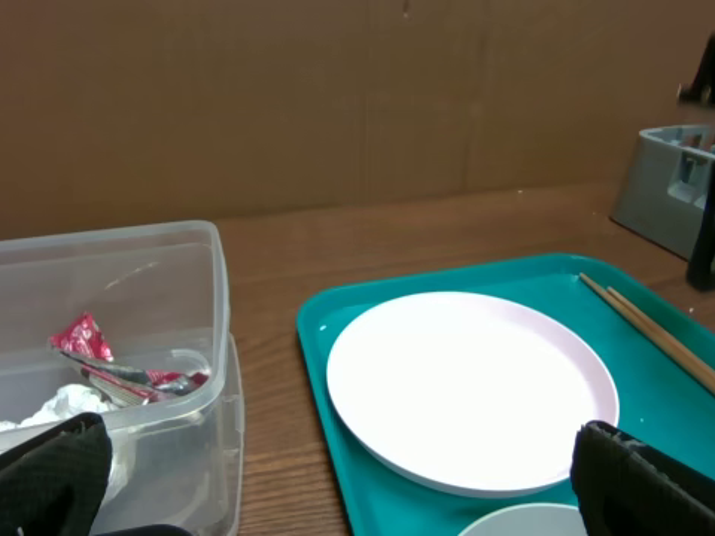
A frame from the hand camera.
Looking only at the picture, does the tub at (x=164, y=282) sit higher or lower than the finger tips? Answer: In the picture, the tub at (x=164, y=282) appears higher than the finger tips.
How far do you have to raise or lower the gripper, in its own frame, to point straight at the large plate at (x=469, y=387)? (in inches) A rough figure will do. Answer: It's 6 in down.
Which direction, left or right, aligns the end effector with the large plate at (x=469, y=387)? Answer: Going by the photo, right.
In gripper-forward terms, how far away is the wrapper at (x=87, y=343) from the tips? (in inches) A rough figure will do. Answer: Approx. 8 in.
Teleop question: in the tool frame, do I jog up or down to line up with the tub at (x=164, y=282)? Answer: For pointing at the tub at (x=164, y=282), the required vertical shift in the tool frame is down.
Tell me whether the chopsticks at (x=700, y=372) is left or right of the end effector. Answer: From what I can see, right.
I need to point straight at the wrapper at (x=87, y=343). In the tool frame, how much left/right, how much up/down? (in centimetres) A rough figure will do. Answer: Aligning the claw with the wrapper at (x=87, y=343) in the gripper's frame takes 17 cm left and 12 cm down.
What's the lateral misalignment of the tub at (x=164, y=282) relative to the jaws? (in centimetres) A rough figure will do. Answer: Around 13 cm left.
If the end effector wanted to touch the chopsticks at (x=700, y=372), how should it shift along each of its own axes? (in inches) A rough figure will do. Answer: Go 10 in right, 6 in down and 8 in forward.
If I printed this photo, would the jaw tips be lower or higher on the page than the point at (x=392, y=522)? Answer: The jaw tips are higher in the photo.
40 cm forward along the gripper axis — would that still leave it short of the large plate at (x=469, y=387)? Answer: nope
